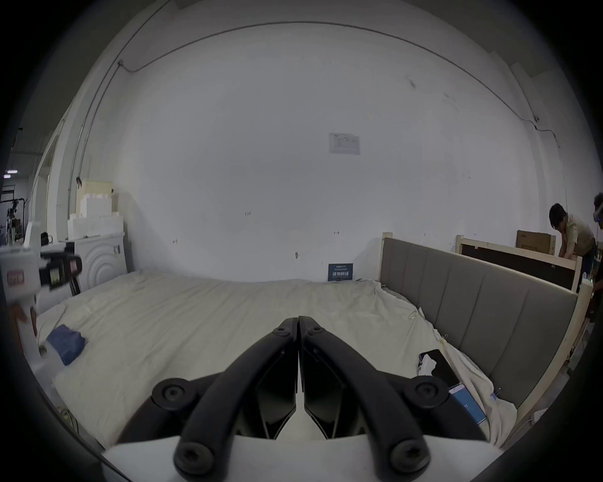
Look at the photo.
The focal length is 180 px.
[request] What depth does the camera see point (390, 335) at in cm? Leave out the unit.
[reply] 54.1
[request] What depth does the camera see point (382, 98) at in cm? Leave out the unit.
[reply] 105.4
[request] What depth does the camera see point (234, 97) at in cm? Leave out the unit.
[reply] 104.9
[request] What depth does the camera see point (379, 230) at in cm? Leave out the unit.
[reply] 120.4
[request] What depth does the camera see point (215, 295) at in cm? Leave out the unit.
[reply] 89.8
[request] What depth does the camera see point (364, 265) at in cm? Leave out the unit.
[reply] 123.3
